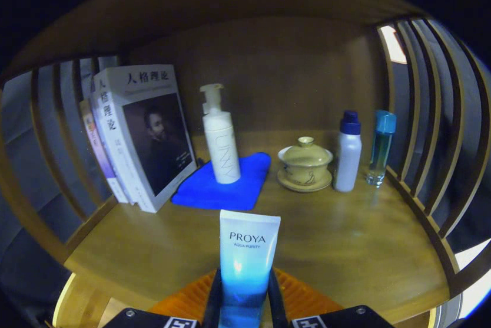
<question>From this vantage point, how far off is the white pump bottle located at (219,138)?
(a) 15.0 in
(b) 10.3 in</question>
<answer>(b) 10.3 in</answer>
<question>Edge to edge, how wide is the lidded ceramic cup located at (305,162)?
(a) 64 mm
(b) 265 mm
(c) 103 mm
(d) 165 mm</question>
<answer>(a) 64 mm</answer>
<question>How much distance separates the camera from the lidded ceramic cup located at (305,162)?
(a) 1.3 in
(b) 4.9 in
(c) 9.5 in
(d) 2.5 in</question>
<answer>(c) 9.5 in</answer>
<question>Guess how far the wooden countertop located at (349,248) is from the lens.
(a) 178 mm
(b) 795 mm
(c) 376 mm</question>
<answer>(a) 178 mm</answer>
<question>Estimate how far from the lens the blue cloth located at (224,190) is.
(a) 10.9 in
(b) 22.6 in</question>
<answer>(a) 10.9 in</answer>
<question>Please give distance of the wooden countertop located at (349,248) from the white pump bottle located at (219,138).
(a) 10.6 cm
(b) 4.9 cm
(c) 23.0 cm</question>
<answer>(c) 23.0 cm</answer>
